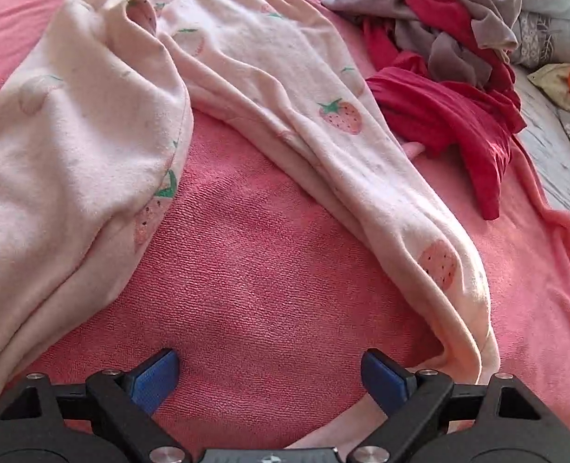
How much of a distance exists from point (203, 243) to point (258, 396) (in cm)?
7.4

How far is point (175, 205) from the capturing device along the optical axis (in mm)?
162

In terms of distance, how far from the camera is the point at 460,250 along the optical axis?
0.17 metres

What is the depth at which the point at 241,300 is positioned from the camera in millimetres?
155

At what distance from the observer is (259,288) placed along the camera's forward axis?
160mm

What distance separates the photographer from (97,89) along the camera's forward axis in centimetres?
14.7

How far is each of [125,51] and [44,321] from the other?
151 millimetres

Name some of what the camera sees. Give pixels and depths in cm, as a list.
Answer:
- pink blanket (263, 276): 16.4 cm

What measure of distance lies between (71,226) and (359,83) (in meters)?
0.25

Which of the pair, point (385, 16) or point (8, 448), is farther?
point (385, 16)

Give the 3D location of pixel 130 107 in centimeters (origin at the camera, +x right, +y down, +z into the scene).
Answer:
(-7.1, -6.0, 14.5)

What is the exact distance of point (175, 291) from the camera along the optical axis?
0.14m

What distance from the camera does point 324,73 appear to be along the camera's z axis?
250mm

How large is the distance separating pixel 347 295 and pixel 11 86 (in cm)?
22.0

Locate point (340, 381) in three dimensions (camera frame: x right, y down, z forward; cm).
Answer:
(2.7, 7.2, 15.5)

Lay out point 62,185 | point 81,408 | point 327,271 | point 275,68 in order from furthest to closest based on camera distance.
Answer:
1. point 275,68
2. point 327,271
3. point 62,185
4. point 81,408

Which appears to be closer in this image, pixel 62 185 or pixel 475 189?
pixel 62 185

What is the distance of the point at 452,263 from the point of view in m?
0.16
